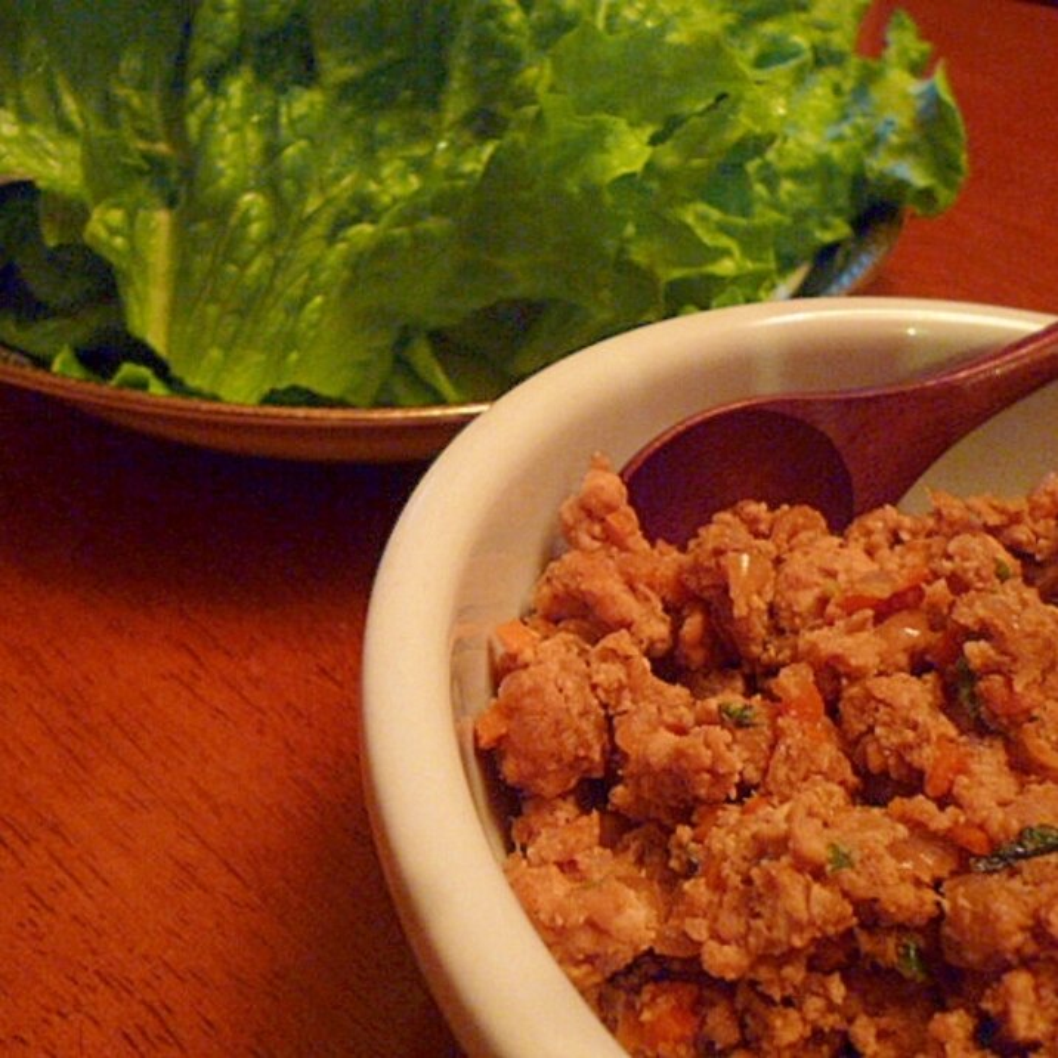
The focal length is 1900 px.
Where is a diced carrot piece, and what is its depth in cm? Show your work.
Pixel: (670, 1017)
Edges: (652, 1052), (687, 981)
Size in the image = sqrt((687 - 652)^2 + (1052 - 981)^2) = 79 px
Actual size: about 1.1 cm
Depth = focal length * actual size / size in the image = 1900 * 1.1 / 79 = 26.5 cm
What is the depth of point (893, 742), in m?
0.28
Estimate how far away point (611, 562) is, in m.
0.31
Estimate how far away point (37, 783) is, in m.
0.34
